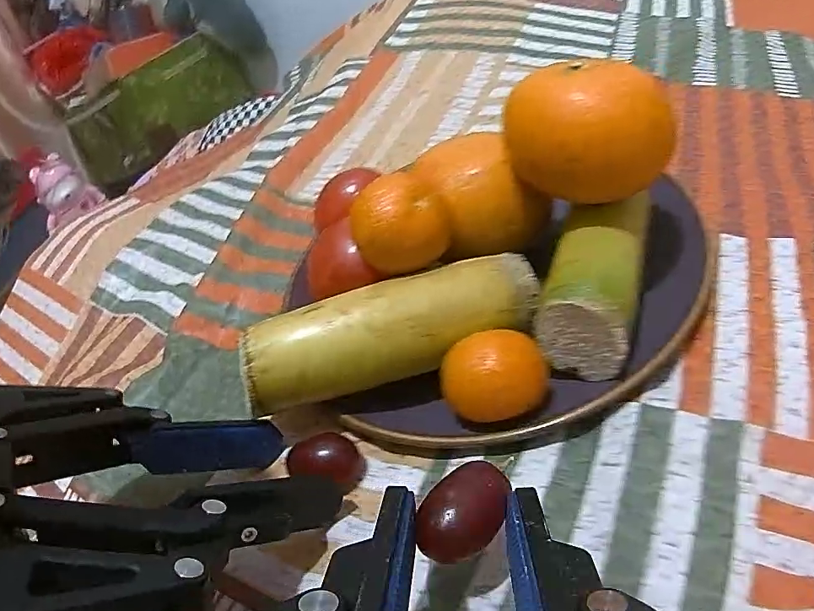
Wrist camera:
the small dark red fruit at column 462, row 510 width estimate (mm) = 18
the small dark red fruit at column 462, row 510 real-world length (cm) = 2.6
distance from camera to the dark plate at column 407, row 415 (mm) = 184
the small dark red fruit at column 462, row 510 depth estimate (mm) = 115
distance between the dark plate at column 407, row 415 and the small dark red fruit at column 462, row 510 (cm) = 7.4
